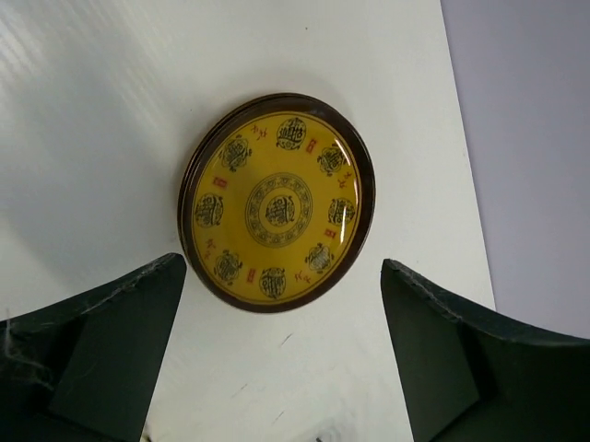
Along the viewing direction, how far away is the dark yellow patterned plate (centimeters)? Digits only.
=> 25.9
Could you tell me the width of the dark yellow patterned plate (centimeters)? Digits only.
=> 15.0
